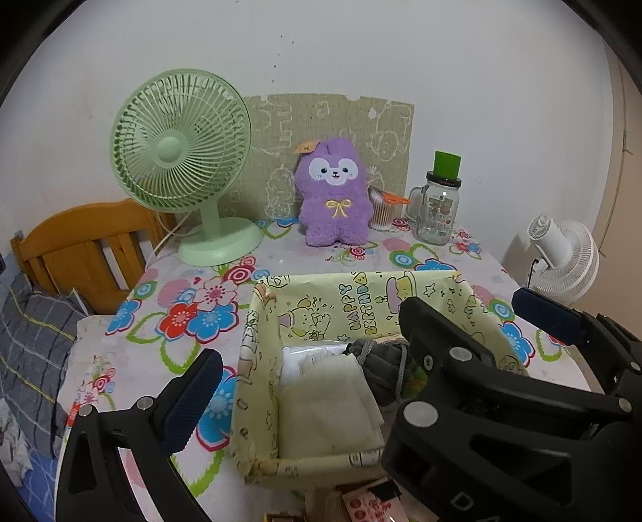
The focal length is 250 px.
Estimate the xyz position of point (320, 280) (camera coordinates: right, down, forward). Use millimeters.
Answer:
(-3, 0, 209)

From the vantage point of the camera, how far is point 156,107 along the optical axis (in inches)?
7.96

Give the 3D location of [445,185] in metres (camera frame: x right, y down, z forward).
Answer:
(0.224, -0.174, 0.393)

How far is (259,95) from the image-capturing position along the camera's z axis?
38.4cm

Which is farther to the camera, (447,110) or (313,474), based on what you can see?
(447,110)

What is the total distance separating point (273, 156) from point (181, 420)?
1.680 ft

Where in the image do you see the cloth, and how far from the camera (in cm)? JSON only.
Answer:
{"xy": [328, 402], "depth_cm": 15.1}

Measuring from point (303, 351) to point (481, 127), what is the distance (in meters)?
0.649

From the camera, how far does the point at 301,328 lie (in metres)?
0.235

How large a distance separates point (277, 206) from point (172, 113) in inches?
13.32

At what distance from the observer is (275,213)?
548mm

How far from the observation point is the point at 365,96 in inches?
15.93

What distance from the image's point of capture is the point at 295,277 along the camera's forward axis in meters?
0.207

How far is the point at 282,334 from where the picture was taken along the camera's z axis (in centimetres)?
23.8

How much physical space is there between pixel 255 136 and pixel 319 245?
27.2cm

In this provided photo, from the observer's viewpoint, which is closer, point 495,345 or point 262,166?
point 495,345

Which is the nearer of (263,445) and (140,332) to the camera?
(263,445)

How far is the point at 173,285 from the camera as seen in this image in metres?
0.350
